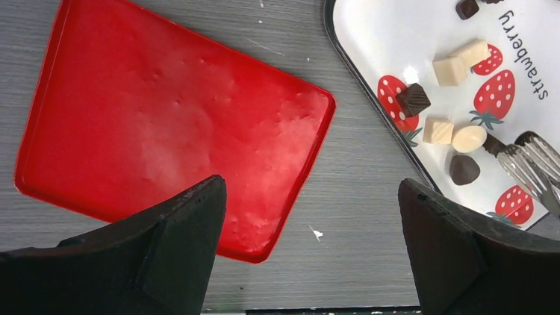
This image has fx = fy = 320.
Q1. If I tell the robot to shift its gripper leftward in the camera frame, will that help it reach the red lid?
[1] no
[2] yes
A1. [2]

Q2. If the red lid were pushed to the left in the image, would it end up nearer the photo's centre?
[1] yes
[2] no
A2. [2]

